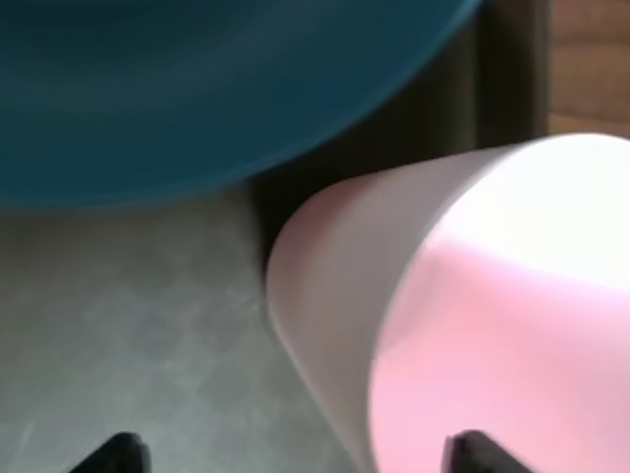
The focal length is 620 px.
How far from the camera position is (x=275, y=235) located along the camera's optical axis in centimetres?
16.8

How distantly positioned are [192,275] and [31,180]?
65mm

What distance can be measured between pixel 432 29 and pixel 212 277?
0.273 ft

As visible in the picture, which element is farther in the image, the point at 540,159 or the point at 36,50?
the point at 36,50

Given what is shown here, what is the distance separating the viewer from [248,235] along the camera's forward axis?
166mm

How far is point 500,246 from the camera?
0.502ft

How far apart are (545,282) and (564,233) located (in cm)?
1.5

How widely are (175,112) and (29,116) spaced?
2.9 centimetres

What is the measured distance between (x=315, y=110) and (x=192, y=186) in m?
0.031

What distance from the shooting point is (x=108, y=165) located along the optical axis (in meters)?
0.111

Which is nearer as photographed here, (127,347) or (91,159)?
(91,159)

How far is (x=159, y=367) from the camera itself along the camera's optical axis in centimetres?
16.2

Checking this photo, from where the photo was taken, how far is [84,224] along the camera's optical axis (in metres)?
0.151

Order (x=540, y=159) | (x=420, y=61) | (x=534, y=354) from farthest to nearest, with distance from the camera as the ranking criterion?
(x=534, y=354) > (x=420, y=61) > (x=540, y=159)

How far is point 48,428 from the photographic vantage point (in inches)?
6.02

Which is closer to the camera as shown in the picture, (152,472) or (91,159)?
(91,159)

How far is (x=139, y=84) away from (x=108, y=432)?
3.53 inches

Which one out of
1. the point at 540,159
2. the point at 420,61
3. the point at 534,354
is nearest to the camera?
the point at 540,159

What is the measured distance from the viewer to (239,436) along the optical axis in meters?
0.172

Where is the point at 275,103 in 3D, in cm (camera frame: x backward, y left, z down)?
(-12.6, 0.8, -2.7)

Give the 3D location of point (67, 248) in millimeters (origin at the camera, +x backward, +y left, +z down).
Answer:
(-150, 61, 3)

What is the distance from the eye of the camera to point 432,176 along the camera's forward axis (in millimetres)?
100

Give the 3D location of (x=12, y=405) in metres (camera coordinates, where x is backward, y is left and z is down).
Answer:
(-0.149, 0.076, 0.042)
